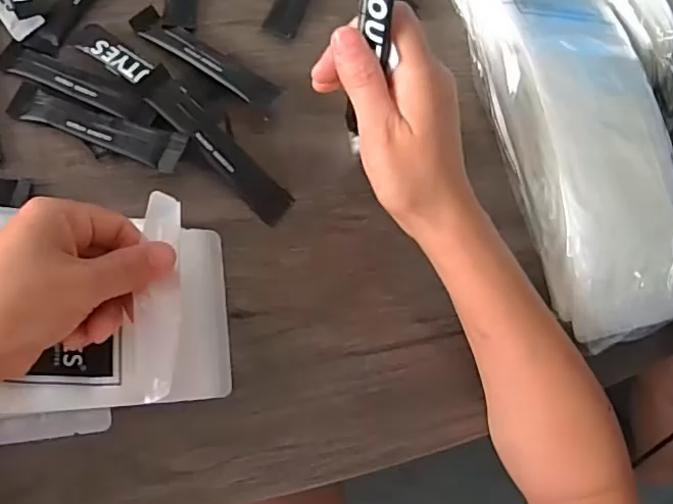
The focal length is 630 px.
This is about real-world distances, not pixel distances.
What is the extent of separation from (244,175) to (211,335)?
0.10m

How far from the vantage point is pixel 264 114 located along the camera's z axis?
1.324ft

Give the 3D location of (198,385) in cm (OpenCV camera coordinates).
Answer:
(-7.3, 7.3, 32.9)

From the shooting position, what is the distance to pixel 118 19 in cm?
39.4

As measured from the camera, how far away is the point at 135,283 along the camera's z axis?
11.44 inches

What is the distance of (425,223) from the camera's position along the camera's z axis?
1.026 ft

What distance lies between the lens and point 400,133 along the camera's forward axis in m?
0.29

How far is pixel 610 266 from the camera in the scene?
352 millimetres

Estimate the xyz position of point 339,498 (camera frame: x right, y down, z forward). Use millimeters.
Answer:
(8, 232, 559)

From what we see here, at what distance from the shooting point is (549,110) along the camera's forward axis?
1.192 feet

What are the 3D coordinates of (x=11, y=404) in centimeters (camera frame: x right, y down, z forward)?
(-16.9, 8.5, 29.5)

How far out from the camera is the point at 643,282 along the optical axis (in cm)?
36.2

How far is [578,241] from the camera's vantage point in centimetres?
34.8
